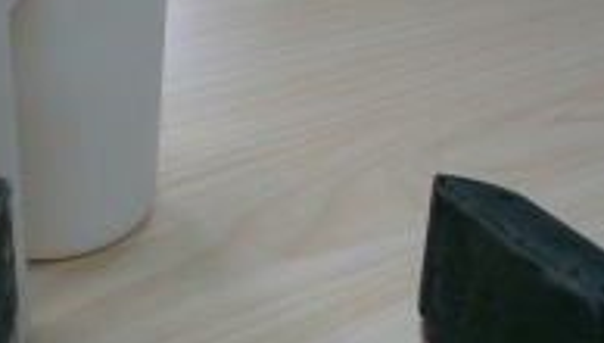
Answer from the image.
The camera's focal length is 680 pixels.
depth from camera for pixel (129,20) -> Around 6.5 in.
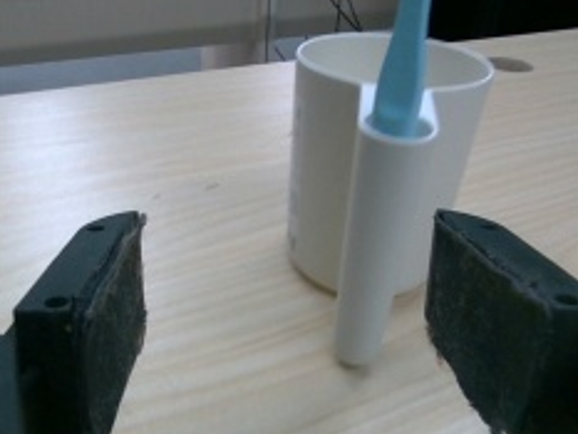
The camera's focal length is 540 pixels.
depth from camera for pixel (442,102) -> Around 7.3 in.
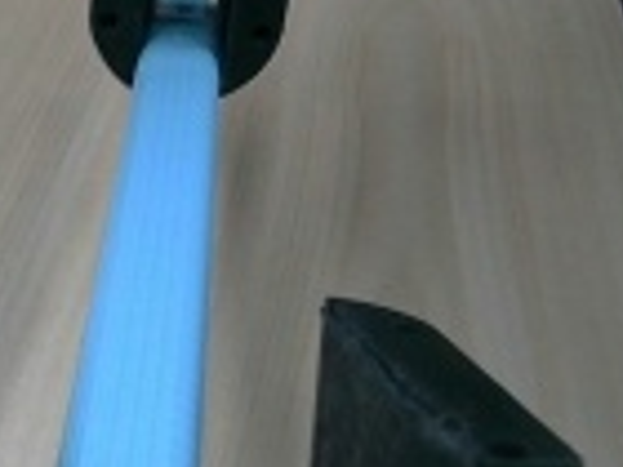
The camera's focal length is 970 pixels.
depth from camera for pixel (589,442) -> Around 7.5 in.
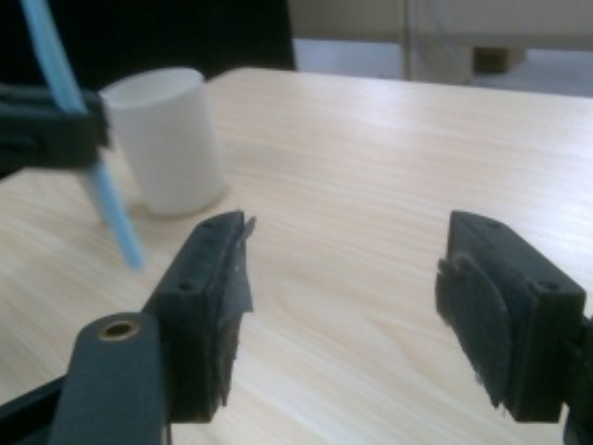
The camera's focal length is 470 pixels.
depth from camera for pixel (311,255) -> Around 12.1 in.
